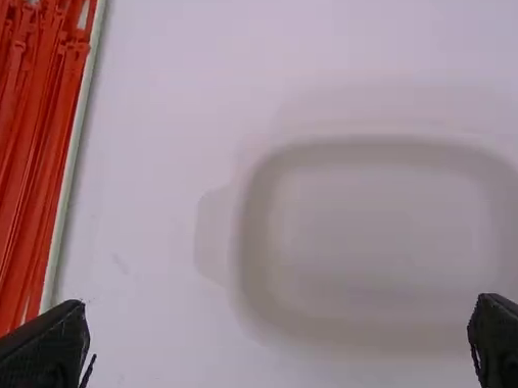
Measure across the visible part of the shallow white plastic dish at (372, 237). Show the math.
Real size ~ 15.3 cm
Opposite edges: (390, 134), (390, 355)
Size in the image = 355 - 134 = 221 px
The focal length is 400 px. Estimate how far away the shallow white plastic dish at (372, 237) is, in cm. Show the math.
Distance = focal length * real size / size in the image = 400 * 15.3 / 221 = 27.7 cm
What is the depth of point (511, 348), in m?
0.08
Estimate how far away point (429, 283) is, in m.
0.27
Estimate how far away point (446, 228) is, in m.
0.28
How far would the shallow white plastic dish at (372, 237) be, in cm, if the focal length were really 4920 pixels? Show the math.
Distance = focal length * real size / size in the image = 4920 * 15.3 / 221 = 340.6 cm
